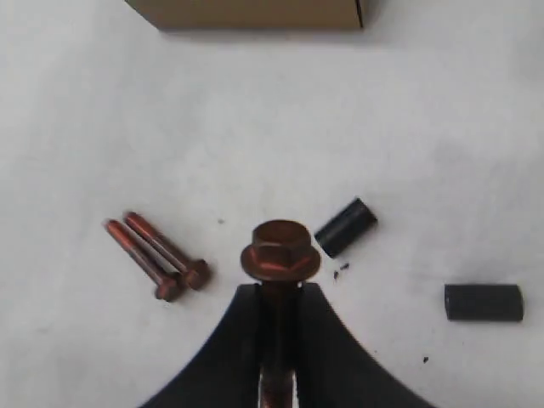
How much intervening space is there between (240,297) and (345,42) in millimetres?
210

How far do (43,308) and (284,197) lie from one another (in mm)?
191

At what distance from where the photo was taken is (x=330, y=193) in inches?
9.97

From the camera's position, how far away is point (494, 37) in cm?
24.1

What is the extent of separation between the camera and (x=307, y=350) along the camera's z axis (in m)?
0.083

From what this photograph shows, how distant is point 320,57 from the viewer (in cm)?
26.8

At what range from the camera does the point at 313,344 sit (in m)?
0.081

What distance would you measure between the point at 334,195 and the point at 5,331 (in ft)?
0.845

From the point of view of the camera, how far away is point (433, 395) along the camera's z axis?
0.219m

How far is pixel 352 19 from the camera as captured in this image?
0.835 feet

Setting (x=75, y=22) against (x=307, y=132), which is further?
(x=75, y=22)

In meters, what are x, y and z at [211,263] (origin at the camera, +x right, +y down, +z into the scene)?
(-0.042, 0.050, 0.267)

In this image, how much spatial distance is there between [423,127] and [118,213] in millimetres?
209

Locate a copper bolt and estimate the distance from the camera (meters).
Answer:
(280, 253), 0.090 meters

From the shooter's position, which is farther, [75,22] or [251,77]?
[75,22]

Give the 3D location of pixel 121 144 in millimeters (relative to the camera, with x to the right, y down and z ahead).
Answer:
(-112, -29, 300)

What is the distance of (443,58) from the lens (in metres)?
0.247

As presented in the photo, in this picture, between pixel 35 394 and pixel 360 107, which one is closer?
pixel 360 107
